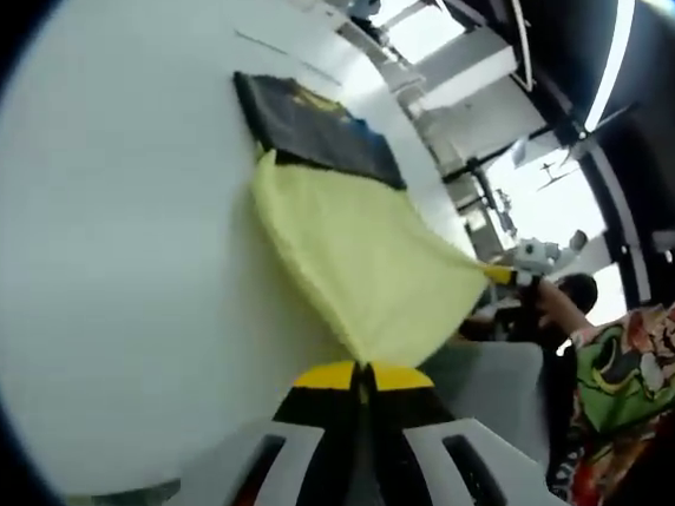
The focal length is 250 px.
- Let me know the depth of the surface at (372, 136).
- 43.6 cm
- Let me know the depth of the surface at (250, 115).
- 24.5 cm
- Let me know the depth of the surface at (306, 109).
- 31.6 cm
- Let me know the depth of the surface at (179, 406).
- 11.1 cm
- Let me know the depth of the surface at (322, 126).
- 32.4 cm
